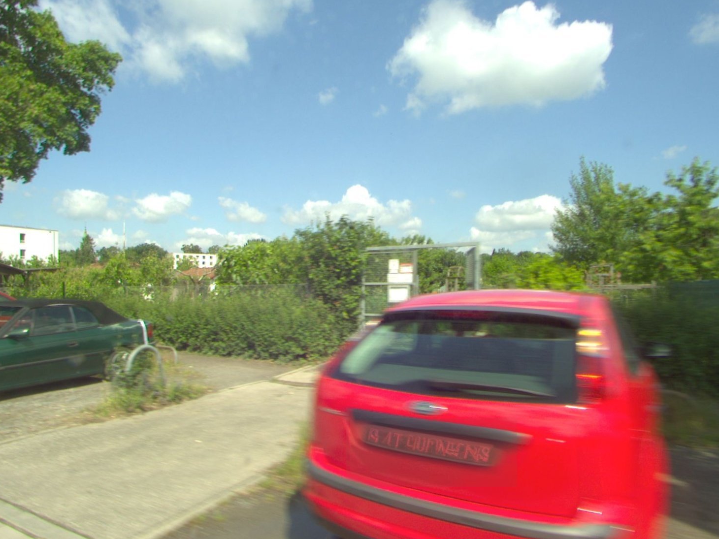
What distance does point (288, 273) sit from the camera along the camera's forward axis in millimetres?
12110

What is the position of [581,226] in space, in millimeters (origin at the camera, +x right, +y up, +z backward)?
(12146, 2237, -27877)

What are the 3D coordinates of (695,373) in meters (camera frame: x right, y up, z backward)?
(4.44, -1.34, -6.79)

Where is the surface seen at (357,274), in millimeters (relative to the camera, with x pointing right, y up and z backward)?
(-75, -125, -11408)

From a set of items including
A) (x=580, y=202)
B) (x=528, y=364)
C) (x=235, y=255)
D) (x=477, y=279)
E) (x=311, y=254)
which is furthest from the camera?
(x=580, y=202)

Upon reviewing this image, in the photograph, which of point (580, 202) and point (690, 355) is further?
point (580, 202)

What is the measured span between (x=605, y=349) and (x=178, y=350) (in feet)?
35.6

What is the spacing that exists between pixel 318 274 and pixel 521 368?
7.10 metres

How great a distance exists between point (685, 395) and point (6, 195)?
12249 mm

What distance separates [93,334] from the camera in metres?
7.33

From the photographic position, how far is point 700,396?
7000mm

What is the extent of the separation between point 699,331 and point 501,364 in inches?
189

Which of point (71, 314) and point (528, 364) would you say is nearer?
point (528, 364)

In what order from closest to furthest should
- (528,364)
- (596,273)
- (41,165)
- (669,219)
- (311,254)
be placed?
1. (528,364)
2. (41,165)
3. (311,254)
4. (669,219)
5. (596,273)

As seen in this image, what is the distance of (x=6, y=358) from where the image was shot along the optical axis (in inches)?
239

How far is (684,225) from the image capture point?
11.8 m

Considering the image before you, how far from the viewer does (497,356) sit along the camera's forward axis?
145 inches

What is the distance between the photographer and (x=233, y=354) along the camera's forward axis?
1067 centimetres

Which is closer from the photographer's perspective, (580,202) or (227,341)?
(227,341)

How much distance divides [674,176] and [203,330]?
11.5 metres

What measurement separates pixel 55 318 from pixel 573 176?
1043 inches

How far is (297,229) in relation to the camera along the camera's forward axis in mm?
11111

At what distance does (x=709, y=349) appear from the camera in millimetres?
6836
